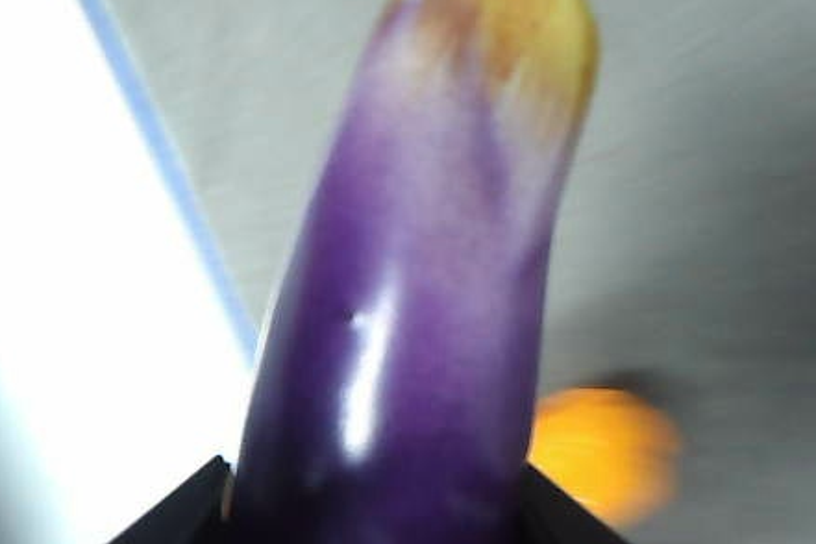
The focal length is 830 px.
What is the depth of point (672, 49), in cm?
28.4
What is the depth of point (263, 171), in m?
0.309
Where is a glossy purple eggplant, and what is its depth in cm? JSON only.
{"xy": [398, 393], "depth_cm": 8.8}
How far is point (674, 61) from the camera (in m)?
0.284
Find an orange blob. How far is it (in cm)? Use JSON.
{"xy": [602, 456], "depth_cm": 27.1}
